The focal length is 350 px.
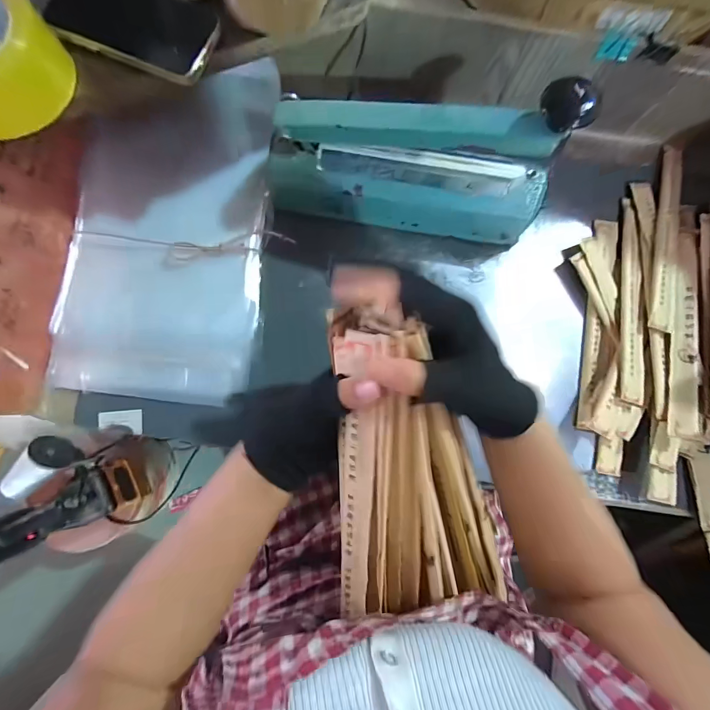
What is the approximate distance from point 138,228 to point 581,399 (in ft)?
1.853

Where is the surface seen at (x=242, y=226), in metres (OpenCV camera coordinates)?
(-0.135, -0.155, 0.426)

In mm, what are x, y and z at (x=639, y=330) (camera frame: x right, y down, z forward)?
(332, -29, 414)

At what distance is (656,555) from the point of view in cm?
80.6

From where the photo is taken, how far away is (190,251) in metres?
0.415

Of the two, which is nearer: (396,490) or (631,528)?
(396,490)

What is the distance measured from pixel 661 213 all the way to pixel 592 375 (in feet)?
0.739

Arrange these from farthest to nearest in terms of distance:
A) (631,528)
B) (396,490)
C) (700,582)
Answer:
(631,528), (700,582), (396,490)

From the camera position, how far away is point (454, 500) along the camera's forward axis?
0.273m

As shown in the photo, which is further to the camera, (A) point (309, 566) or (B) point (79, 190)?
(B) point (79, 190)

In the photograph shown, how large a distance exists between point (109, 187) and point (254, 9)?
0.262 metres

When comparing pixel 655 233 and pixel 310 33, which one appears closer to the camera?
pixel 310 33

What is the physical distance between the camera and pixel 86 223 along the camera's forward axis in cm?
41.9

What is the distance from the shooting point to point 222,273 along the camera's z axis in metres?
0.417

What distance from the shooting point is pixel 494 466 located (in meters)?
0.307

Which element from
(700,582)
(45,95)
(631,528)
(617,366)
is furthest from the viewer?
(631,528)

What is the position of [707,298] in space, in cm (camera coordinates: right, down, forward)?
(41.3, -6.6, 41.5)

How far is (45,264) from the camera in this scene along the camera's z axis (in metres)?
0.396

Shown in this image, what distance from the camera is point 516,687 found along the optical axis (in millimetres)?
210

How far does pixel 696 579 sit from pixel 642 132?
34.62 inches

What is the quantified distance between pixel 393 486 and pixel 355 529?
47 millimetres

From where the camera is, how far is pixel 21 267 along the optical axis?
371 mm

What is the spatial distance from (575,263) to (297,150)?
349mm
